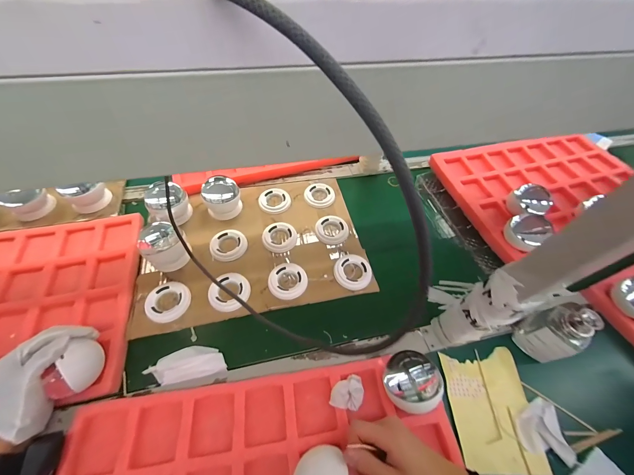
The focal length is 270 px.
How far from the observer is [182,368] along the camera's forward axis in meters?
0.417

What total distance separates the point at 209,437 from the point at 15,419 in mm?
222

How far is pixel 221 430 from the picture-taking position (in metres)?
0.354

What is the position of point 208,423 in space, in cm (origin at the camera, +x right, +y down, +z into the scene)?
(-14.5, 24.9, 35.8)

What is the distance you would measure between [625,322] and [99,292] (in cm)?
93.7

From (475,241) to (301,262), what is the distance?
15.49 inches

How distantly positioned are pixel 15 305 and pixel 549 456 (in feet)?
2.814

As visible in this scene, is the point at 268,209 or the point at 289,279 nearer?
the point at 289,279

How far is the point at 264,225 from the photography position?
583 mm

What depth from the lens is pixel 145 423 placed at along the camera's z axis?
354 millimetres

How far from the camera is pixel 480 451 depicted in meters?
0.377

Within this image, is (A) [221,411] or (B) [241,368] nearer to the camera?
(A) [221,411]

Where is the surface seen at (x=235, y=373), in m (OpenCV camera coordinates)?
(-0.127, 0.213, 0.419)

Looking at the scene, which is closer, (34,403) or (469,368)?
(34,403)

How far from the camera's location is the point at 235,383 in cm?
39.1

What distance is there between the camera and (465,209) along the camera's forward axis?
24.55 inches

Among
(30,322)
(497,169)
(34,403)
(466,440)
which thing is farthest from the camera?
(497,169)

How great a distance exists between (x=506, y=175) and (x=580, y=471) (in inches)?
22.88

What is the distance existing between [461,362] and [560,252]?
26.2cm

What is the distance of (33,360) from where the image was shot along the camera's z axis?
0.339 m

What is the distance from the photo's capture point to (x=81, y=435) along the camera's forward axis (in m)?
0.342

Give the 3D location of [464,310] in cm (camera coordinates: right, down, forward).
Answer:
(21.3, 10.6, 38.9)

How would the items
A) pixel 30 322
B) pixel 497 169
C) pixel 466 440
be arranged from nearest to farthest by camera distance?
pixel 466 440, pixel 30 322, pixel 497 169
